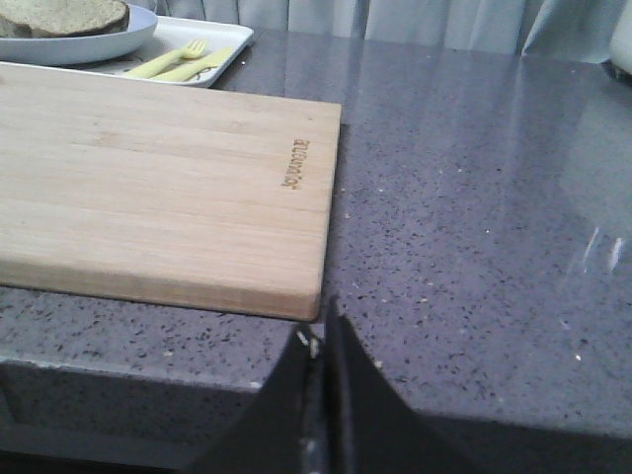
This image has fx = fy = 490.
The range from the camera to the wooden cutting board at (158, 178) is 26.8 cm.
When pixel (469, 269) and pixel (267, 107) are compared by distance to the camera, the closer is pixel (469, 269).
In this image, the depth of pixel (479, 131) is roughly 42.7 cm.
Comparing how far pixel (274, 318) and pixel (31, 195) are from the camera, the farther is pixel (31, 195).
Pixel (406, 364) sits 19.2 cm from the camera.
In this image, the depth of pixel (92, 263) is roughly 20.3 cm.
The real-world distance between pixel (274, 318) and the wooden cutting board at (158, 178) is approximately 11.2 cm.
